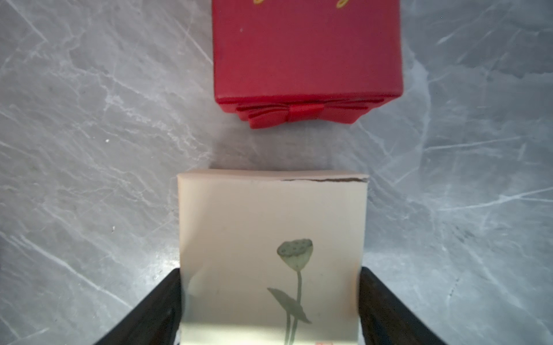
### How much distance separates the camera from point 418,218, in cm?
12.8 centimetres

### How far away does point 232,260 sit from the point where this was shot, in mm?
88 millimetres

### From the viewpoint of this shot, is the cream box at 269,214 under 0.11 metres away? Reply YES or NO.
YES

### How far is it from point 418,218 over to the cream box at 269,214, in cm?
10.8 centimetres

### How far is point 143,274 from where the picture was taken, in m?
0.128 metres

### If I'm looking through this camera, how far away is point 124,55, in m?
0.118 metres

